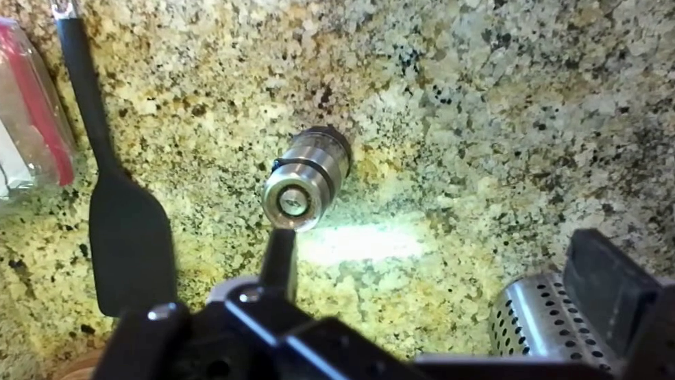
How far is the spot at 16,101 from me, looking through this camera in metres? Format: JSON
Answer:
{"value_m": 0.467}
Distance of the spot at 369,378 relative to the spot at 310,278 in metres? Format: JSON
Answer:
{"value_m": 0.461}
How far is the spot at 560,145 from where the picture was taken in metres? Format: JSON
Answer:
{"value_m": 0.462}
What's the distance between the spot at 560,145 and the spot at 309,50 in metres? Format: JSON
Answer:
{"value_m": 0.246}
